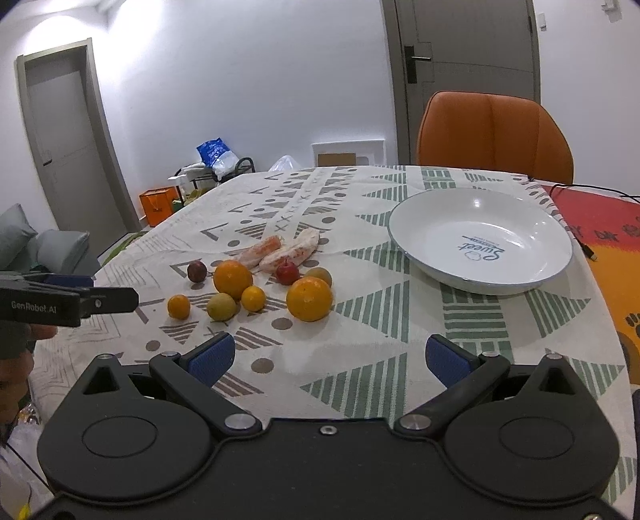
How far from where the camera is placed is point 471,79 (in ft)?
4.253

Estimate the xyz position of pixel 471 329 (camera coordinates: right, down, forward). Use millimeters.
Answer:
(118, 53, 223)

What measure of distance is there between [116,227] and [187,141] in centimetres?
116.0

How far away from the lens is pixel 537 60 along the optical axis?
1061mm

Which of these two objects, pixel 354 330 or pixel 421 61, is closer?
pixel 354 330

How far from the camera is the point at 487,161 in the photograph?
2.395 ft

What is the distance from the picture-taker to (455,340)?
0.711 ft

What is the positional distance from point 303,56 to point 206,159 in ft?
3.082

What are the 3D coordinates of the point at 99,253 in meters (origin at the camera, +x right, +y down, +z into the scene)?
(-2.113, -0.104, 2.161)

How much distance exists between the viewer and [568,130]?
0.966 metres

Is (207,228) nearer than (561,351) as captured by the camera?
No

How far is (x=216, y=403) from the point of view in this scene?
0.062m

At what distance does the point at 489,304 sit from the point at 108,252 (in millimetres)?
2934

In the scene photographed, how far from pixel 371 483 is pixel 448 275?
0.211 metres

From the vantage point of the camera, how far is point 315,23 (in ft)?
4.399

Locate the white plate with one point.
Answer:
(480,276)

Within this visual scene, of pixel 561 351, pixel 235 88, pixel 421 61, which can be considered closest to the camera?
pixel 561 351

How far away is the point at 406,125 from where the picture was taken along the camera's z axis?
1577mm
